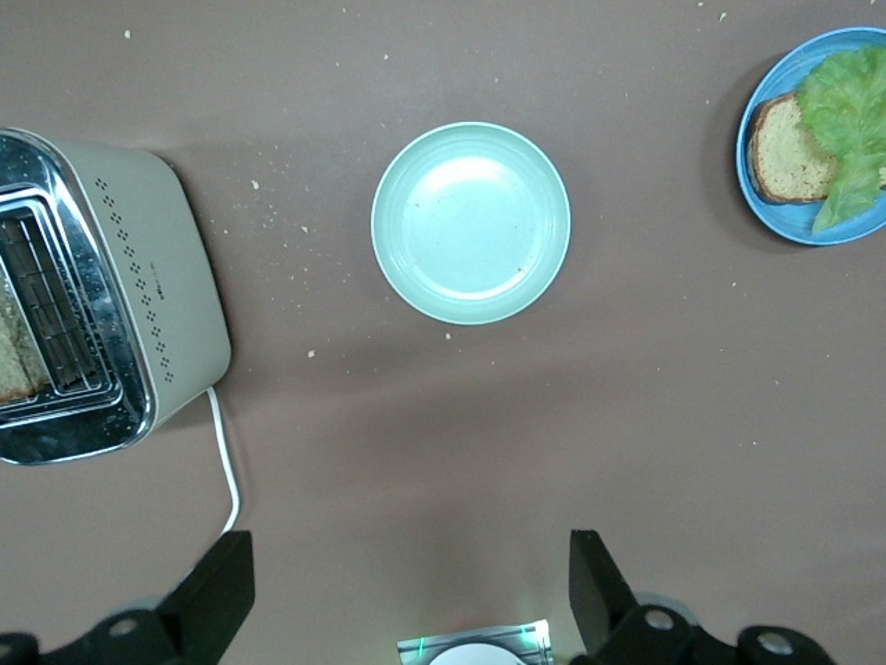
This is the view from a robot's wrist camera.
1. How far is it, along the gripper's heading, from the fingertips to the plate near x=472, y=204?
Around 39.8 cm forward.
2. What 3D move, in the hand's own frame, puts the fingertips on the toaster near x=115, y=333?
The toaster near x=115, y=333 is 23.9 cm left, 4.5 cm up and 24.0 cm forward.
3. For alignment with the plate near x=472, y=204, what lateral step should the arm take?
Probably 3.5 cm right.
